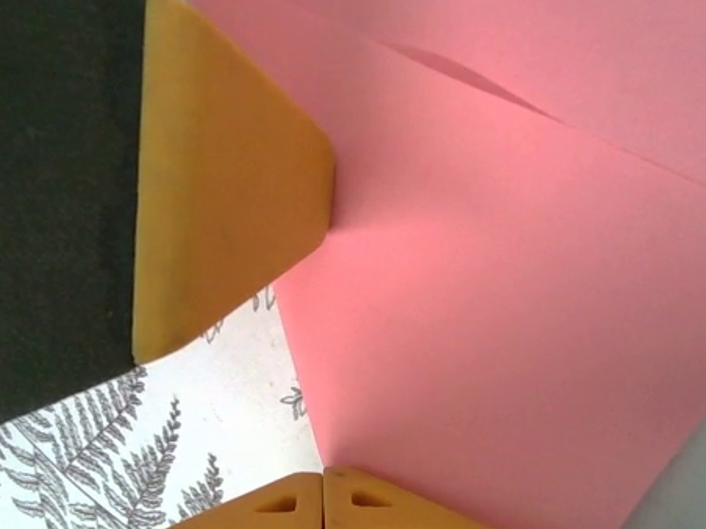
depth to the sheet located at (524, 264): 7.8 centimeters
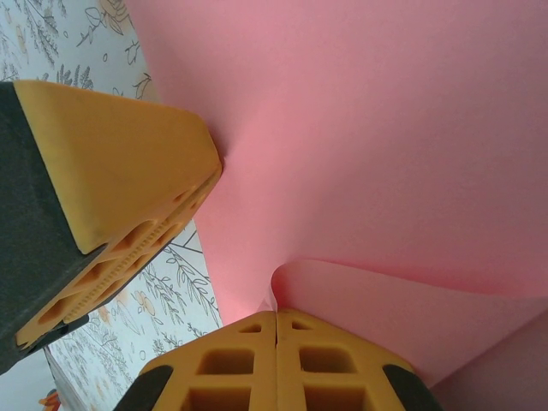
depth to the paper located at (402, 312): 6.6 centimeters
